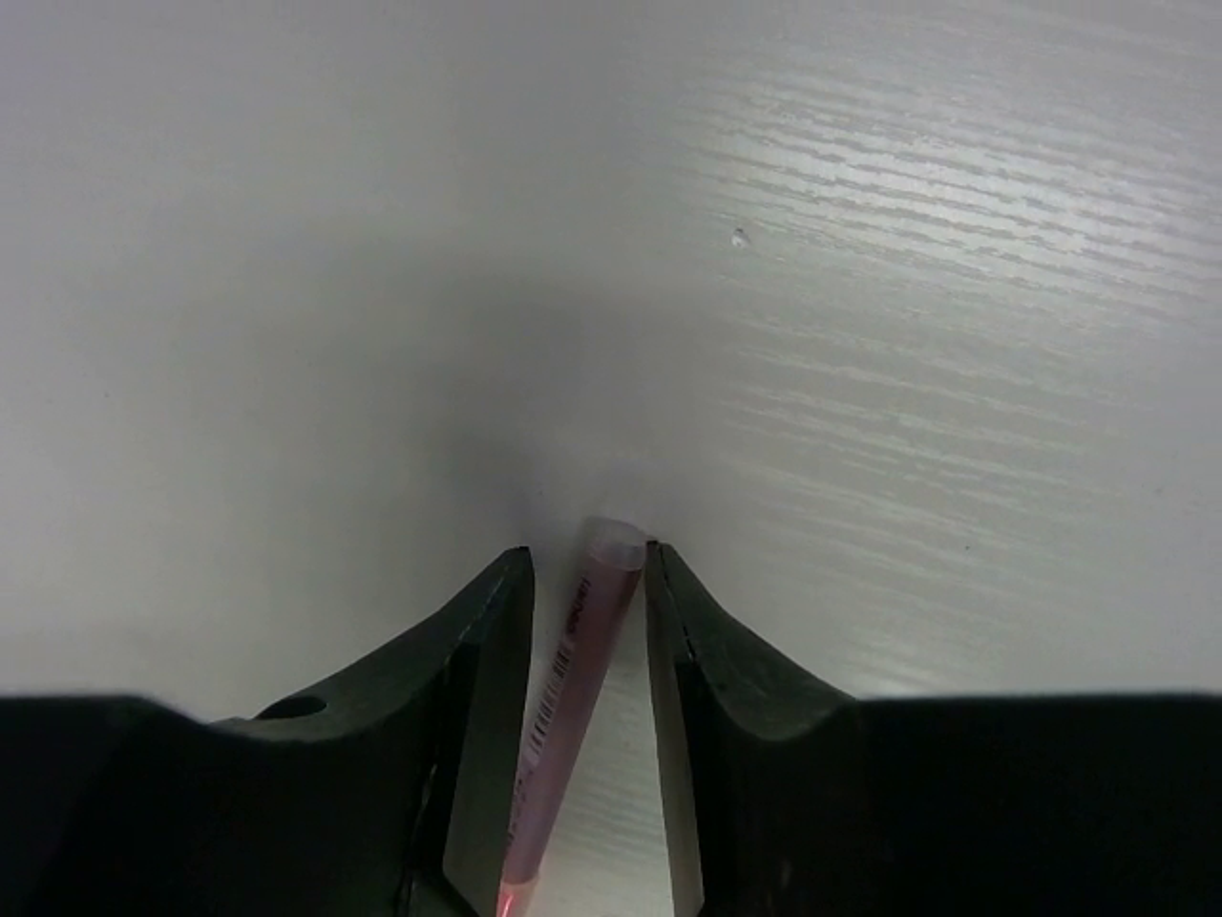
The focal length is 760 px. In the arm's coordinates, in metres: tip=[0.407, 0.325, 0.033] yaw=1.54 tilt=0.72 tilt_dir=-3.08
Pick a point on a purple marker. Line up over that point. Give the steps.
Purple marker: pixel (613, 562)
Going straight down, the gripper lands at: (588, 561)
Offset right in the picture ~ 0.005 m
Offset up in the picture ~ 0.001 m
Picture right, in the arm's axes = (cos(yaw), sin(yaw)) = (cos(1.54), sin(1.54)) = (0.031, 1.000)
Picture up, in the arm's axes = (-sin(yaw), cos(yaw)) = (-1.000, 0.031)
Move = offset right * picture right + offset up * picture up = 0.005 * (0.031, 1.000) + 0.001 * (-1.000, 0.031) = (-0.001, 0.005) m
Target = tip + move = (0.407, 0.325) + (-0.001, 0.005) = (0.406, 0.330) m
Distance to move = sqrt((-0.001)**2 + 0.005**2) = 0.005 m
Lined up before the move (within 0.02 m)? 0.005 < 0.02, so yes
